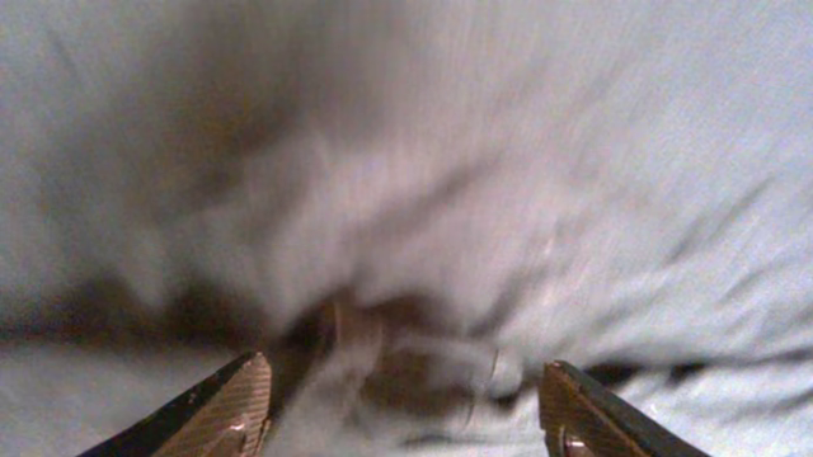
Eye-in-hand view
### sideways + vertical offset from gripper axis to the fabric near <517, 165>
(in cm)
right 4 centimeters / up 3 centimeters

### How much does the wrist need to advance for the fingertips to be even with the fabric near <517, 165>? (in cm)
7 centimeters

